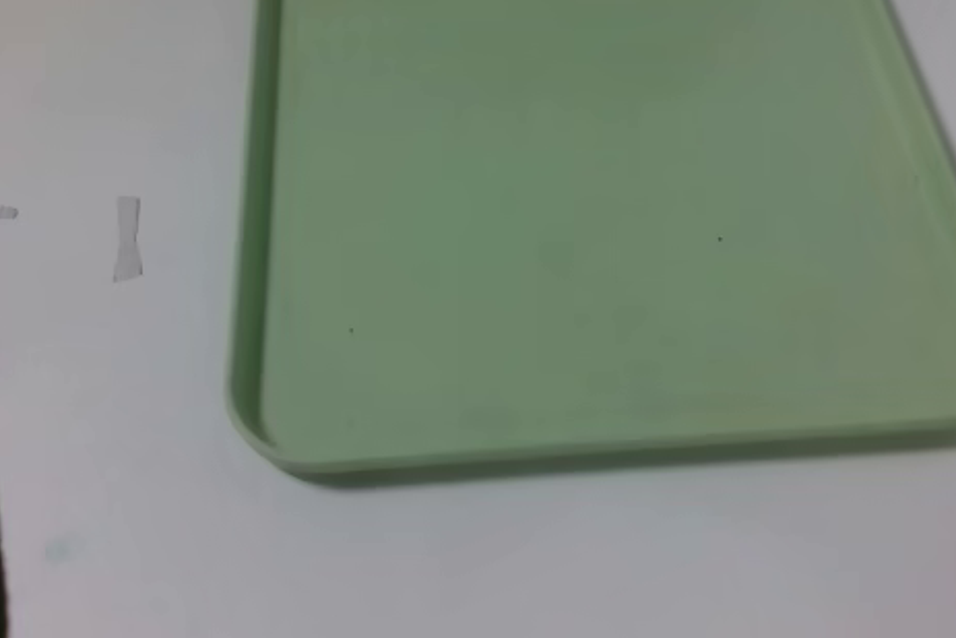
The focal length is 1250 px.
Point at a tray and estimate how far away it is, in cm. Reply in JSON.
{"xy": [599, 186], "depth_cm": 49.7}
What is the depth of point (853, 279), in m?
0.47
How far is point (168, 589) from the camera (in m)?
0.40
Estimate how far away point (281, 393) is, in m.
0.44
